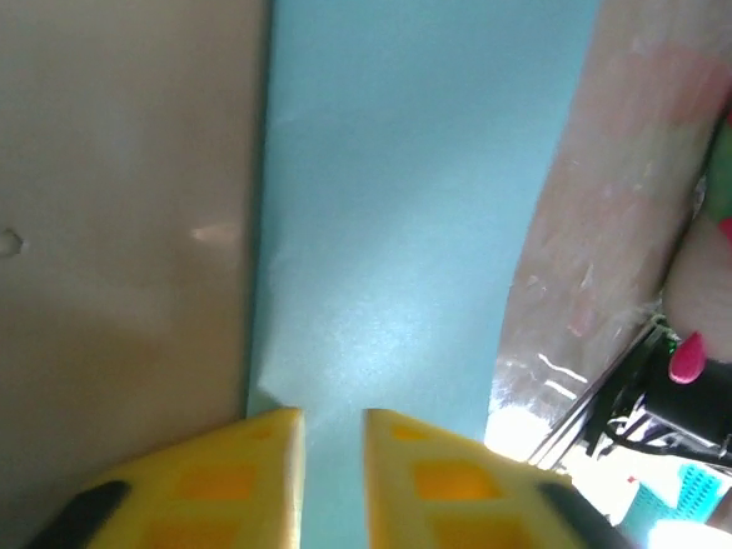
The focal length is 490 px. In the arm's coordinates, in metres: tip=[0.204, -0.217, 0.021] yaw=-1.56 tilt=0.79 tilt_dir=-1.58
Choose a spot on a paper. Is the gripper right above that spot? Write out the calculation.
Paper: pixel (412, 199)
Spot straight below the gripper: (302, 409)
Error right in the image ~ 0.029 m
Error up in the image ~ 0.038 m
Image right, in the arm's axes = (cos(yaw), sin(yaw)) = (cos(-1.56), sin(-1.56)) = (0.011, -1.000)
Image up, in the arm's axes = (-sin(yaw), cos(yaw)) = (1.000, 0.011)
Move = error right * image right + error up * image up = 0.029 * (0.011, -1.000) + 0.038 * (1.000, 0.011) = (0.038, -0.029) m
Goal = tip + move = (0.204, -0.217) + (0.038, -0.029) = (0.242, -0.246) m
Length of the move = sqrt(0.038**2 + (-0.029)**2) = 0.048 m
Lined up (within 0.02 m)? 0.048 >= 0.02, so no
